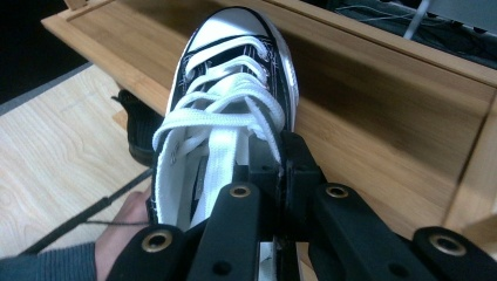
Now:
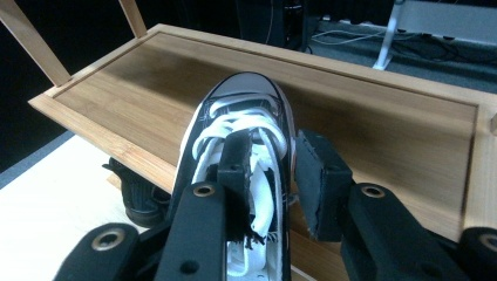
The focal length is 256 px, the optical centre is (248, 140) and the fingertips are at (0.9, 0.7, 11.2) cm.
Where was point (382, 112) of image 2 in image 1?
[399, 80]
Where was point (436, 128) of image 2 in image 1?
[451, 102]
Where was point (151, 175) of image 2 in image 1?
[161, 106]
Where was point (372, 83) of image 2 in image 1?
[395, 51]
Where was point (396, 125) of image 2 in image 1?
[411, 94]
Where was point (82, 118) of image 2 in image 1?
[96, 45]
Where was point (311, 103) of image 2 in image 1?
[328, 62]
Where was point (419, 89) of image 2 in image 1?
[442, 63]
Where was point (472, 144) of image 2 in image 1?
[484, 123]
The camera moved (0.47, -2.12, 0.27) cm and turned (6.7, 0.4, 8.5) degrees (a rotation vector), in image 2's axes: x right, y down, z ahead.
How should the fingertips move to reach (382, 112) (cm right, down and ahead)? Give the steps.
Same point in image 1: (399, 80)
Lens distortion: small
Without the rotation = (399, 80) rotated by (-6.7, -0.4, -8.5) degrees = (385, 90)
Parallax in y = 90 − 112 = -22 px
Pixels from centre = 90 − 140 = -50 px
Depth = (focal length × move down − pixels from centre × move ahead) / parallax = (256 × (-2.12) − (-50) × 0.27) / (-22) = (-542.72 − (-13.5)) / (-22) = -529.22 / (-22) = 24.1 cm
Right of the camera ≈ 12.8 cm
Down from the camera ≈ -2.6 cm
Offset = (right, down, depth) − fingertips = (12.8, -2.6, 24.1) − (0.9, 0.7, 11.2) = (11.9, -3.3, 12.9) cm
If I closed now, would that point be between the fingertips? no
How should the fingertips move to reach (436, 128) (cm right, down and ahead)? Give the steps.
Same point in image 1: (451, 102)
Lens distortion: small
Without the rotation = (451, 102) rotated by (-6.7, -0.4, -8.5) degrees = (439, 104)
Parallax in y = 104 − 128 = -24 px
Pixels from centre = 104 − 140 = -36 px
Depth = (focal length × move down − pixels from centre × move ahead) / parallax = (256 × (-2.12) − (-36) × 0.27) / (-24) = (-542.72 − (-9.72)) / (-24) = -533 / (-24) = 22.2 cm
Right of the camera ≈ 16.6 cm
Down from the camera ≈ -1.0 cm
Offset = (right, down, depth) − fingertips = (16.6, -1.0, 22.2) − (0.9, 0.7, 11.2) = (15.7, -1.7, 11.0) cm
If I closed now, would that point be between the fingertips? no
